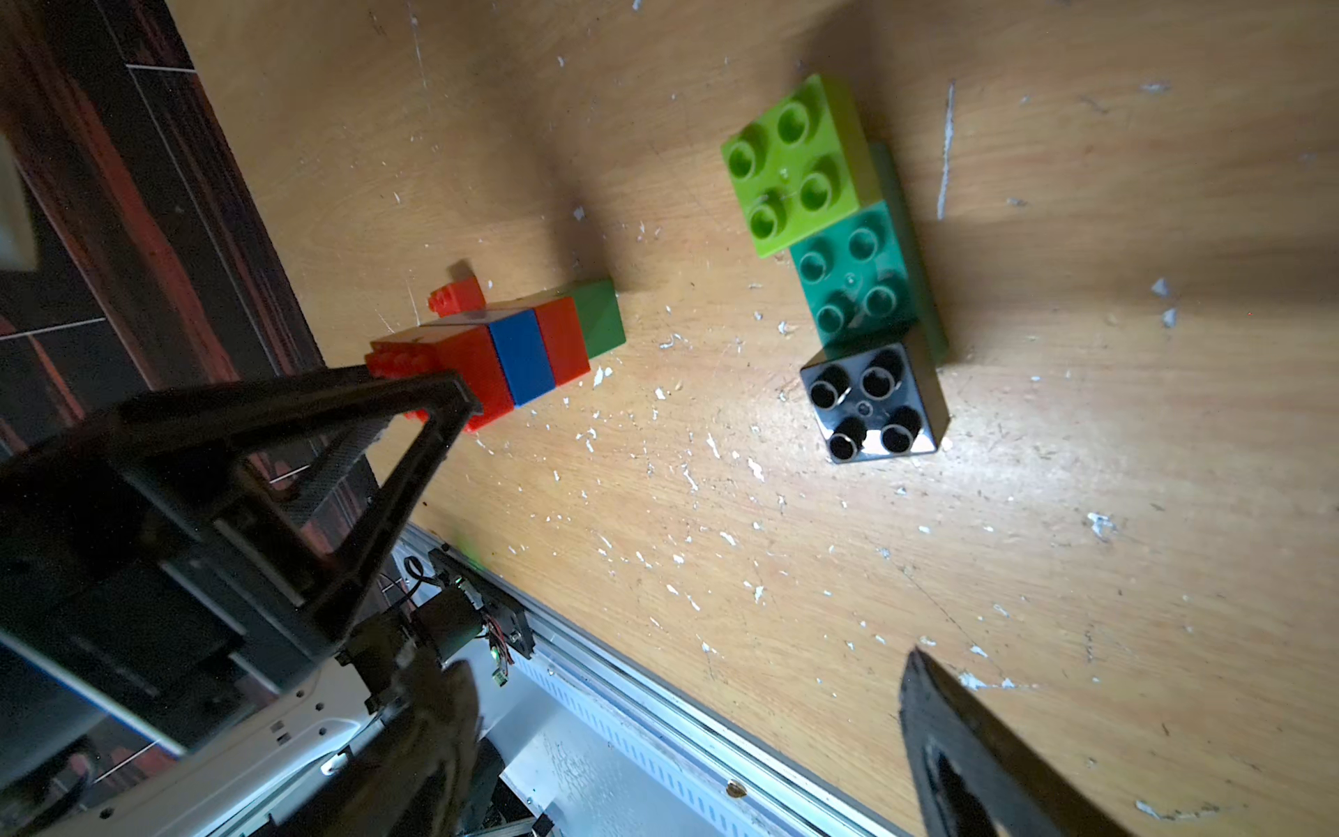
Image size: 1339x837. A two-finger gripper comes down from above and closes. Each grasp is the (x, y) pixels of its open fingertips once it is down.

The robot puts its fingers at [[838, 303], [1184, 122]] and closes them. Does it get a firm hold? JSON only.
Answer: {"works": false, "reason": "finger_hits_object"}

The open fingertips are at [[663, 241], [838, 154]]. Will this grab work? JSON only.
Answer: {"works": false, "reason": "finger_hits_object"}

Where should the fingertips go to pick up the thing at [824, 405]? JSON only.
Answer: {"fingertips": [[785, 306], [955, 237]]}

